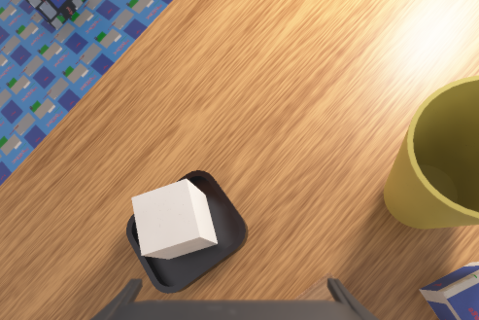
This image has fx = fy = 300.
### For this frame, decide whether the end effector is aligned with the tray at [201, 259] to within 1 in. (yes/no)
No.

### How much must you move, and which ways, to put your fingers on the cup at [474, 156]? (Unit: inches)
Right 7.0 in, up 1.6 in, forward 4.2 in.

### Side of the cube at [173, 221] with respect to the end effector: left or right?
Left.

### I'm trying to aim at the spot at pixel [170, 99] — tell me the sideways and up/down shift. (Unit: inches)
Left 2.9 in, up 3.5 in.

### What lateral offset do the fingertips have to make up to be aligned with the spot at pixel [304, 217]? (Unit: inches)
Right 2.5 in.

### What distance is the tray at [201, 259] from the camera at? (Unit: inches)
11.0 in.

